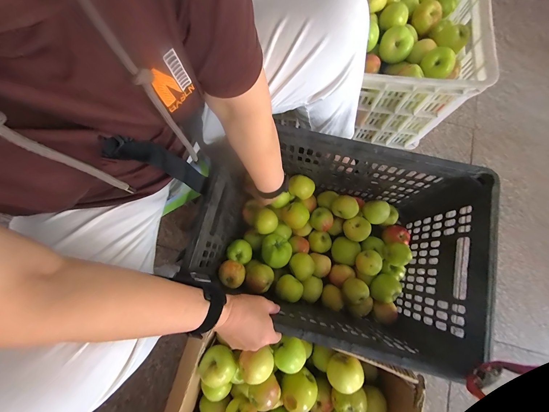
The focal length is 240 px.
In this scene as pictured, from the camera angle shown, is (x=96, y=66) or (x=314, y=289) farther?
(x=314, y=289)

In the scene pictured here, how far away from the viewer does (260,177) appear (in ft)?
1.296

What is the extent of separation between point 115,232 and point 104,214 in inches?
1.11

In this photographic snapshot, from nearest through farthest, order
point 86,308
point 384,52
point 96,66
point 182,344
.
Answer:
point 96,66, point 86,308, point 384,52, point 182,344

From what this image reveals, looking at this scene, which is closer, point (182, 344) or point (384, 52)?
point (384, 52)

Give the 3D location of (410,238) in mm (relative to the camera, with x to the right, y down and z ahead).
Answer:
(350, 83, 614)

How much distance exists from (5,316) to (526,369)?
55.8cm

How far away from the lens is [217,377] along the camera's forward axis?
412 mm

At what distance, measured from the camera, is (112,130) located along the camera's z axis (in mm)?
217

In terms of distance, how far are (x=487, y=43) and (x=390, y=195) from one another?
369mm

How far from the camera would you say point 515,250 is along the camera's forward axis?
66.7cm

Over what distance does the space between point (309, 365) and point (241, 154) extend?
47.1 centimetres

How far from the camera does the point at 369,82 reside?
1.647 ft

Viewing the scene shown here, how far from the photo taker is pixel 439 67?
520mm

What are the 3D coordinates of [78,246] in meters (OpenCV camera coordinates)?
(-0.241, 0.050, 0.293)

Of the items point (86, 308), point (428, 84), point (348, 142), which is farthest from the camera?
point (428, 84)

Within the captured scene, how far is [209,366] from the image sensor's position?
0.425m

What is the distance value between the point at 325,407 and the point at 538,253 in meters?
0.707

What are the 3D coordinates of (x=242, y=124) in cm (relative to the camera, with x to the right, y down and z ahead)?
(-4.2, -10.7, 31.3)

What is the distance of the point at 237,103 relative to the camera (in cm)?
28.9

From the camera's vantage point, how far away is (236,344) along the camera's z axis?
0.349m

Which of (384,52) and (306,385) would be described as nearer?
(306,385)

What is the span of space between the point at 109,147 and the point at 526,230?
0.995 meters
